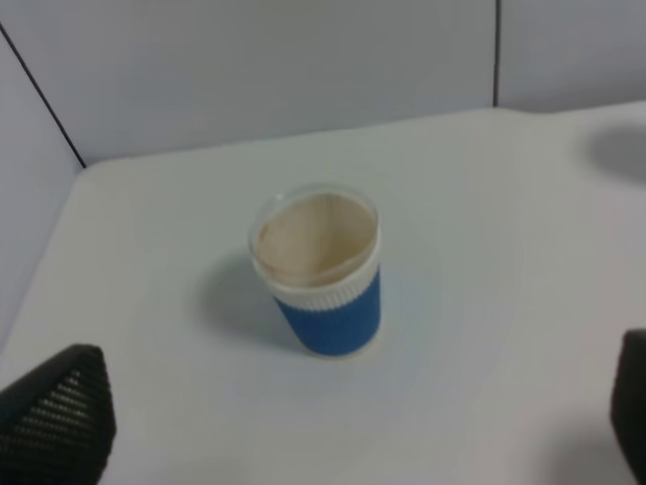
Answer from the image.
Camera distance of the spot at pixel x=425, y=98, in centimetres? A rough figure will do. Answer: about 54 centimetres
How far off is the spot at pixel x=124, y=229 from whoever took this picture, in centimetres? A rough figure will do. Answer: about 51 centimetres
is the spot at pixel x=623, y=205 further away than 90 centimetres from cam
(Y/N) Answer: N
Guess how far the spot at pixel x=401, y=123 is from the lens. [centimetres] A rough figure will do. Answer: about 55 centimetres
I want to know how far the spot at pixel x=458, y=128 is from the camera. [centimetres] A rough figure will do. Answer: about 52 centimetres
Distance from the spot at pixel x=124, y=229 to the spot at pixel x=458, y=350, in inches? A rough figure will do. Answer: about 11 inches
